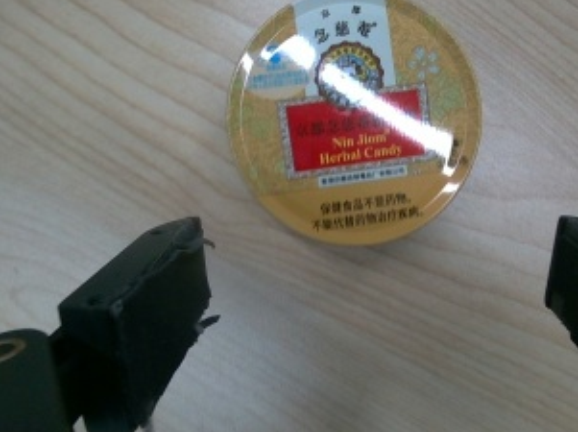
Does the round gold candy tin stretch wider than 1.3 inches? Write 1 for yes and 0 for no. 1
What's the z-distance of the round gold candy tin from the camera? about 4.4 inches
